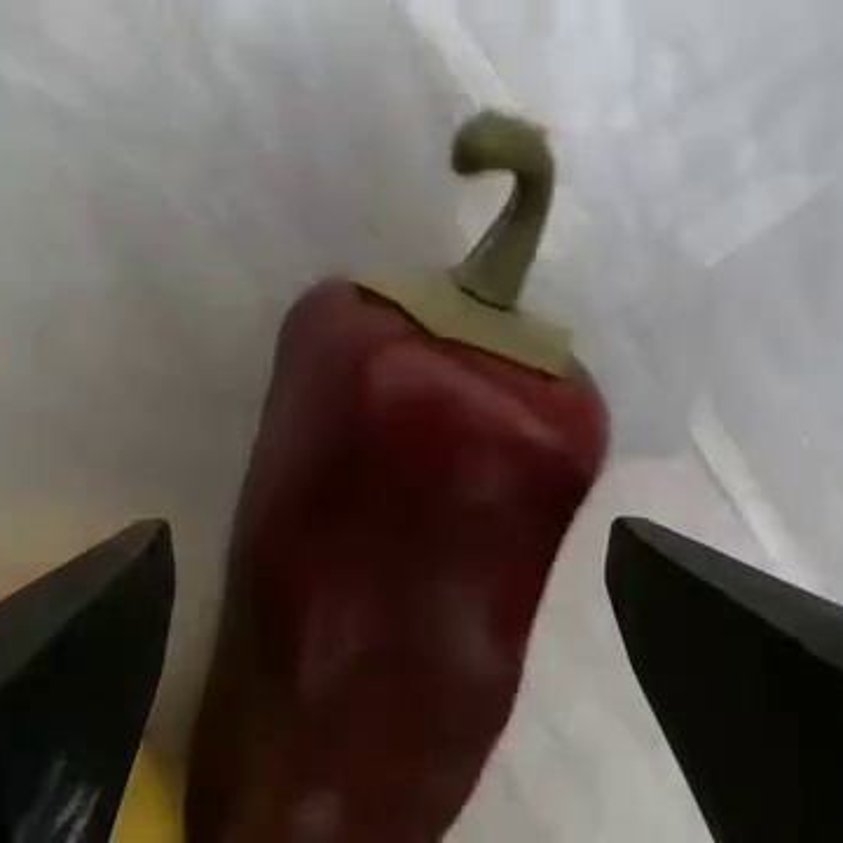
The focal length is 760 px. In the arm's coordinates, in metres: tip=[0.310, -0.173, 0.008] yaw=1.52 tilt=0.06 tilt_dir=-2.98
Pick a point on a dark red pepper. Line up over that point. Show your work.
Dark red pepper: pixel (417, 539)
Going straight down, the gripper lands at: (392, 556)
Gap right in the picture ≈ 0.000 m
Gap up in the picture ≈ 0.014 m
Picture right, in the arm's axes = (cos(yaw), sin(yaw)) = (cos(1.52), sin(1.52)) = (0.051, 0.999)
Picture up, in the arm's axes = (-sin(yaw), cos(yaw)) = (-0.999, 0.051)
Move = gap right · picture right + gap up · picture up = 0.000 · (0.051, 0.999) + 0.014 · (-0.999, 0.051) = (-0.014, 0.001) m
Goal = tip + move = (0.310, -0.173) + (-0.014, 0.001) = (0.296, -0.172) m
Distance to move = √((-0.014)² + 0.001²) = 0.014 m
Lined up to begin with (within 0.02 m)? 0.014 < 0.02, so yes
